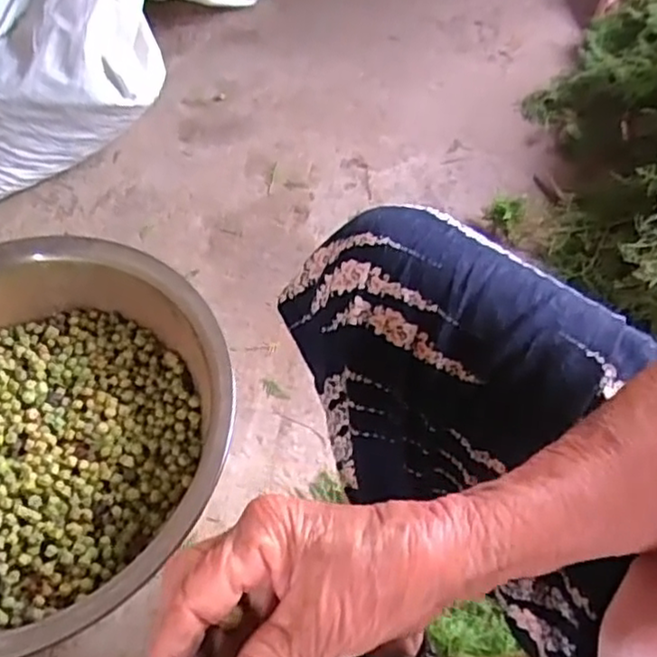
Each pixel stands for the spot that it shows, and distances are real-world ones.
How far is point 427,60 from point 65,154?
638mm

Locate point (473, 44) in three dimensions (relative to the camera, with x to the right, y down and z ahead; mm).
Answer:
(263, -517, 1204)

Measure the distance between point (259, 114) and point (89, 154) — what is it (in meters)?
0.285

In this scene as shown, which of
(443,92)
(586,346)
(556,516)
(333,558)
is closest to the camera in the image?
(333,558)

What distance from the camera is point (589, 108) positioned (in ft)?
3.614

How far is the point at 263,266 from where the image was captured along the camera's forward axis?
3.127 feet

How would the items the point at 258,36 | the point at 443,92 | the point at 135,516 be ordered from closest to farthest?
the point at 135,516 → the point at 443,92 → the point at 258,36

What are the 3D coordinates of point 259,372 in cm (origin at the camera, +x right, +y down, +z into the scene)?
(-8.9, 5.5, 85.3)

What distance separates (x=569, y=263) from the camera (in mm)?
927

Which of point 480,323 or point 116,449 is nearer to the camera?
point 480,323

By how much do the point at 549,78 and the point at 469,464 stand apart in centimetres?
92.1

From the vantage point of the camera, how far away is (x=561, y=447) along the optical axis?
314 millimetres

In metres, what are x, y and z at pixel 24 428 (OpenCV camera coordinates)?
(-0.346, 0.113, 0.747)

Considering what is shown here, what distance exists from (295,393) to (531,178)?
506mm

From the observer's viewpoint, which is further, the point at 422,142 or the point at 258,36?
the point at 258,36

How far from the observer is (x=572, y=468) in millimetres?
300

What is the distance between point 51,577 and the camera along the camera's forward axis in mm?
666

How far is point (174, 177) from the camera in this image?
1034 millimetres

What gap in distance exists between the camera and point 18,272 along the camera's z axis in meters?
0.770

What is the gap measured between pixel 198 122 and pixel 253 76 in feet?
0.500

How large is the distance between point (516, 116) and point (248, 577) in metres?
1.012

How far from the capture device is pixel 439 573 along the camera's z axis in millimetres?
269

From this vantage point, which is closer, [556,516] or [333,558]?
[333,558]
